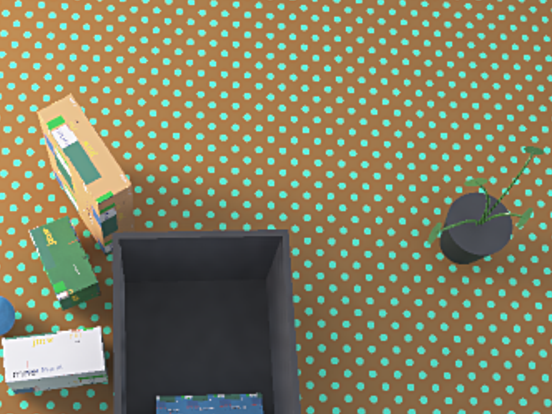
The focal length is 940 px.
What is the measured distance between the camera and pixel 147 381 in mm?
1513

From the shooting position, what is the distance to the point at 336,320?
1.59m

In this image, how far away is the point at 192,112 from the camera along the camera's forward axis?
5.593 ft

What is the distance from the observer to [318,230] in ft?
5.41

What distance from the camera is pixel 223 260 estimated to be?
1492 mm

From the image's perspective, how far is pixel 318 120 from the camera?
1728mm

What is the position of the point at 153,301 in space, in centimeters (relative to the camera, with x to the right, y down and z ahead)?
(-20.4, 15.8, 156.4)

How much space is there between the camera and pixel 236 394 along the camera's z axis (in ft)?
4.79

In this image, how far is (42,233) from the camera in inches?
59.58

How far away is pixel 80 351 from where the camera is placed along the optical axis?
4.680 ft
